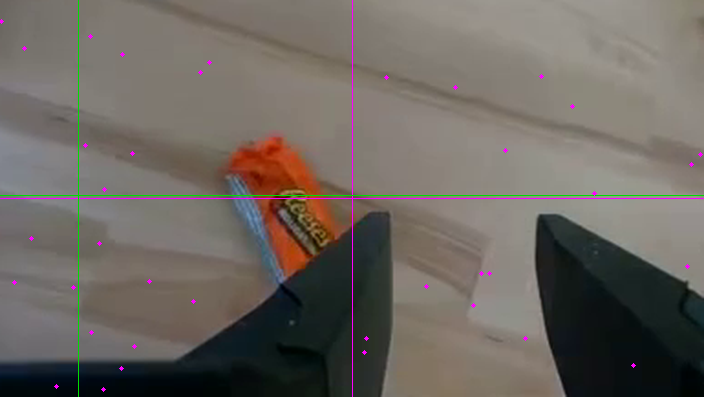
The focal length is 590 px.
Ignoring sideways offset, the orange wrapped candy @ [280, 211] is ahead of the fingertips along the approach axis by 13.2 centimetres.
